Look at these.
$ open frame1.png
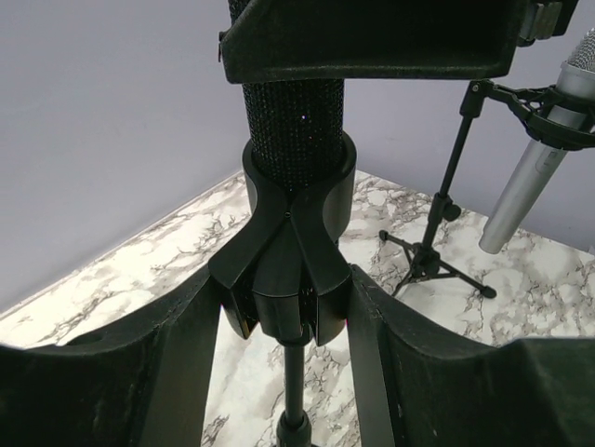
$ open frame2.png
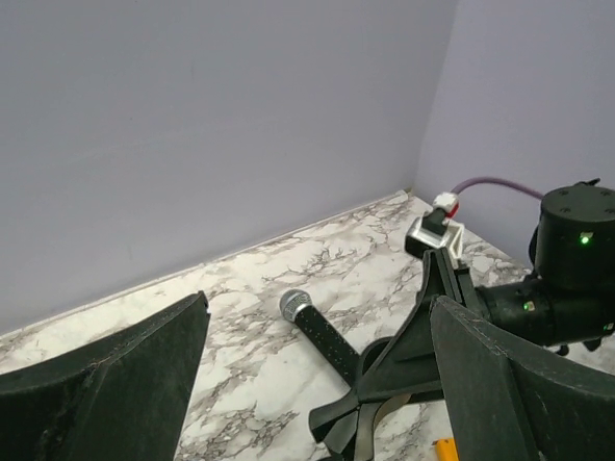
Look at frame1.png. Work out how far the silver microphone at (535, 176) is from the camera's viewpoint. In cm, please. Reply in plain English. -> In camera coordinates, the silver microphone at (535, 176) has a depth of 35.7cm.
